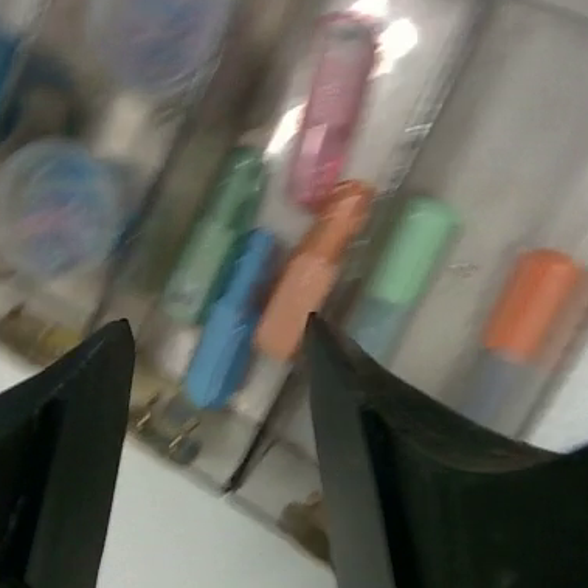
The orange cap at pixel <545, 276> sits 8.8 inches from the camera.
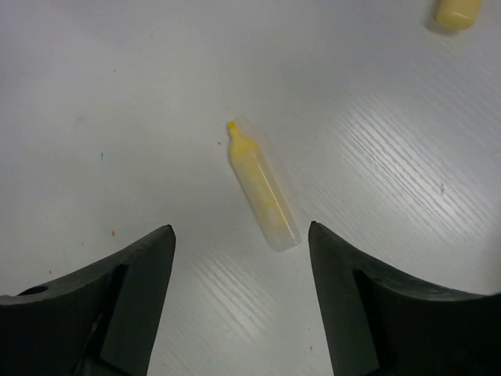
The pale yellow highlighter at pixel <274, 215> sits 9.2 inches from the camera.
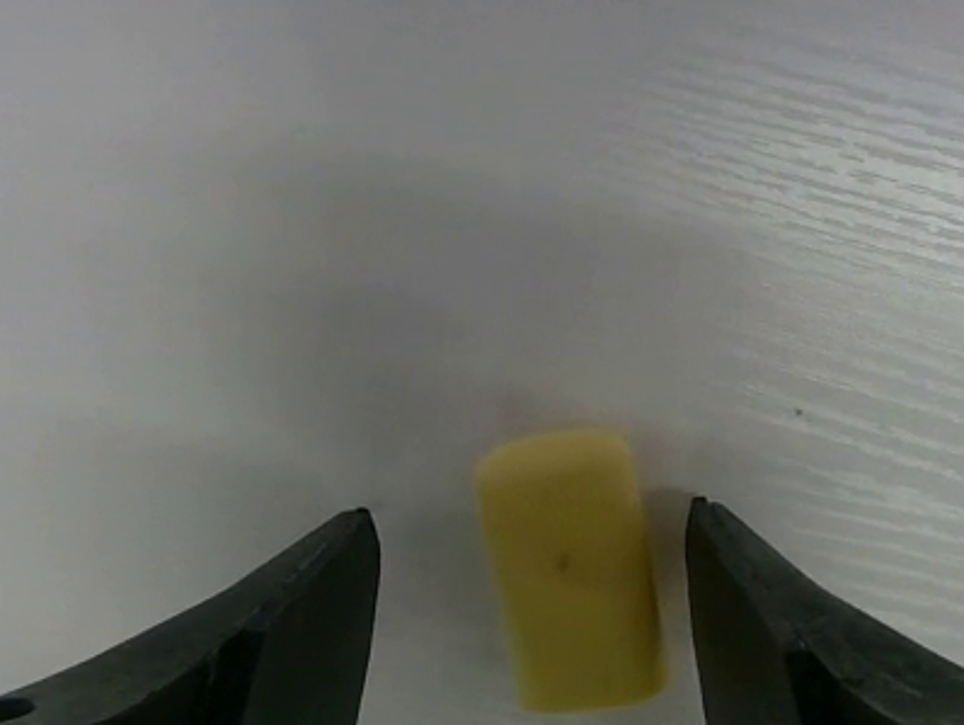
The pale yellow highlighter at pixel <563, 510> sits 5.5 inches from the camera.
